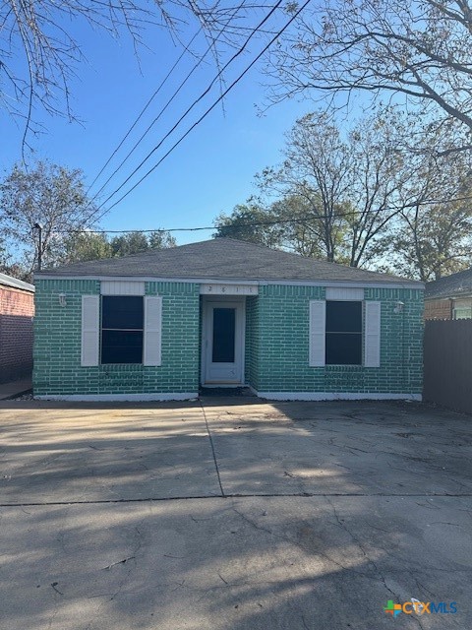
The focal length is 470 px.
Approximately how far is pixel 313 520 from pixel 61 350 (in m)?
7.88

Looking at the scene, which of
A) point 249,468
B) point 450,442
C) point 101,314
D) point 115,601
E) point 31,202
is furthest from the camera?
point 31,202

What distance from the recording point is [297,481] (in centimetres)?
514

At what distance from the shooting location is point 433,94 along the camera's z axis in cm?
1064

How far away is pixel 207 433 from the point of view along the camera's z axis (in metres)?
7.40

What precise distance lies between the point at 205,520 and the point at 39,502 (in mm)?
1656

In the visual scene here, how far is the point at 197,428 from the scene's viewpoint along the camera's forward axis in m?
7.77

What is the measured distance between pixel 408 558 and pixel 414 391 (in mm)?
8529

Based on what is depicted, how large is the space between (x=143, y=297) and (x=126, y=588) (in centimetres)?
811

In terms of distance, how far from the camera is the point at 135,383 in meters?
10.7

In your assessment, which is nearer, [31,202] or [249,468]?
[249,468]

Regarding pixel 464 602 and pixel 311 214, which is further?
pixel 311 214

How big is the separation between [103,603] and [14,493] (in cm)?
231

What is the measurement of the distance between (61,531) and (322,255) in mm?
27793

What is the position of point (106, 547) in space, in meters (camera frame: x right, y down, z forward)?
(-1.00, 1.80, 3.62)

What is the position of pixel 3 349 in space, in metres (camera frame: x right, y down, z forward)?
(-6.99, 1.05, 14.11)

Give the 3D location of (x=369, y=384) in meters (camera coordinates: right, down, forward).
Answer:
(3.23, 1.68, 11.38)

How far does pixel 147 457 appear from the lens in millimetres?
6051

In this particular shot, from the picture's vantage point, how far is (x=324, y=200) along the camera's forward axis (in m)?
27.1

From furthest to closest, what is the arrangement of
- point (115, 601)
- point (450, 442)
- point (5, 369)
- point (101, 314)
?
point (5, 369) → point (101, 314) → point (450, 442) → point (115, 601)

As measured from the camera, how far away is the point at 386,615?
2.85 meters

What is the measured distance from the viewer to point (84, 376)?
10.5m

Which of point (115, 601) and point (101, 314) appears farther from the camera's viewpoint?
point (101, 314)
